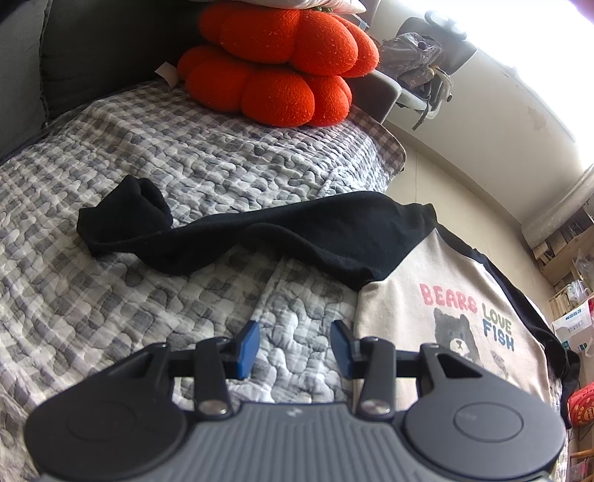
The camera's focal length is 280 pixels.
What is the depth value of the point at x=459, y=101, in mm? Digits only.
1600
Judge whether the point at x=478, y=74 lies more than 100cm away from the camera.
yes
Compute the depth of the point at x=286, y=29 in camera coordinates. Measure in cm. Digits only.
33
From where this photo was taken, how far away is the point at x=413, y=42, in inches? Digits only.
42
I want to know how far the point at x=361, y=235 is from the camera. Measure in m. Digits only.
0.30
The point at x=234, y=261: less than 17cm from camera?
no
